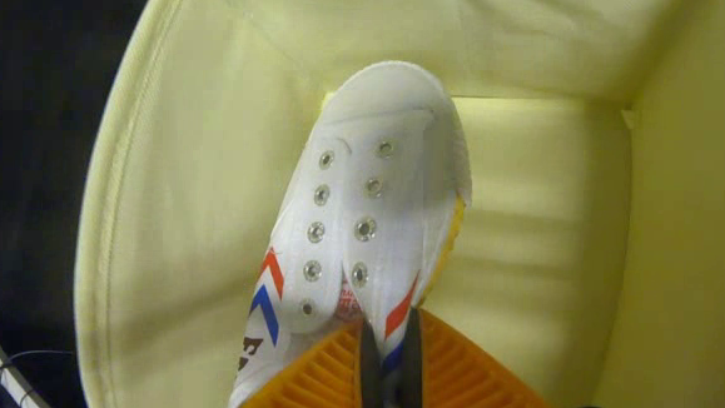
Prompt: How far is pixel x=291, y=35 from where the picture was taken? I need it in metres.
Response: 0.182 m or so.

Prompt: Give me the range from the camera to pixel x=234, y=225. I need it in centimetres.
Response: Close to 18.7 cm.

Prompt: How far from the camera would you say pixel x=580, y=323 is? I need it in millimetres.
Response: About 203 mm.

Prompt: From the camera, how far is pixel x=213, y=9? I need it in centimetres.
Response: About 13.9 cm from the camera.

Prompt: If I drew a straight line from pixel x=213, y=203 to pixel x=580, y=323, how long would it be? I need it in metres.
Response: That's roughly 0.205 m.

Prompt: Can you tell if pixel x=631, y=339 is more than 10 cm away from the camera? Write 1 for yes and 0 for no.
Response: 1

